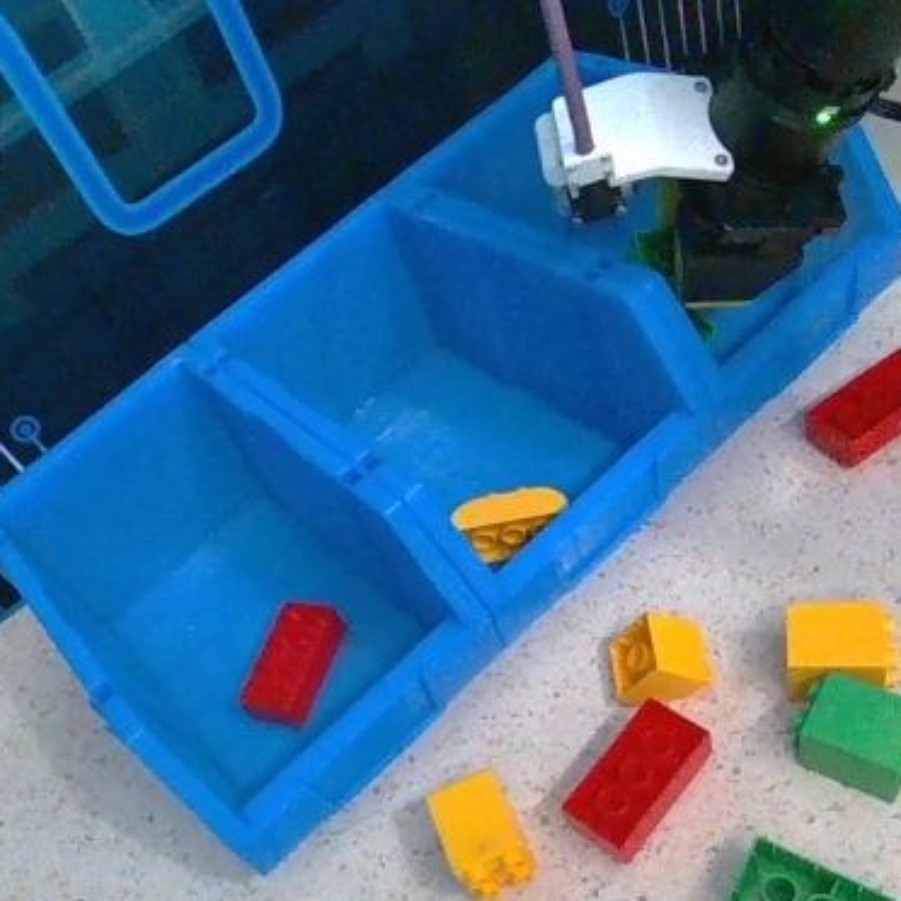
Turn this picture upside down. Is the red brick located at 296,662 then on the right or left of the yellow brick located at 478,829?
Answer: right
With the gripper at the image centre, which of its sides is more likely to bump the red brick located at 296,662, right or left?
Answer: left
